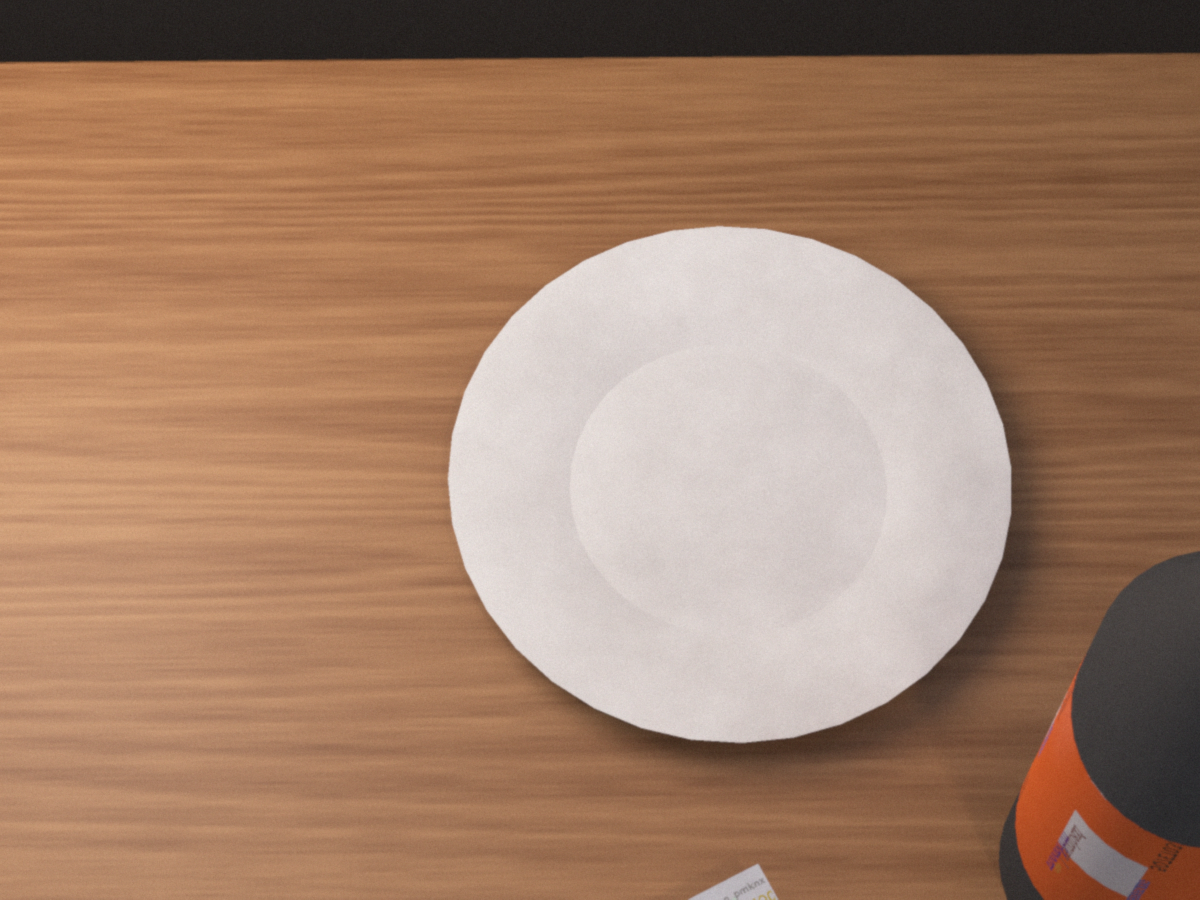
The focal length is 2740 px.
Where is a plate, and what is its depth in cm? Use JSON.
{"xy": [730, 484], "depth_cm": 97.4}
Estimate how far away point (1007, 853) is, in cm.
90.4
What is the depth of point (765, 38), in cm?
118.9
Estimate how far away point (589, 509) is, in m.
0.970
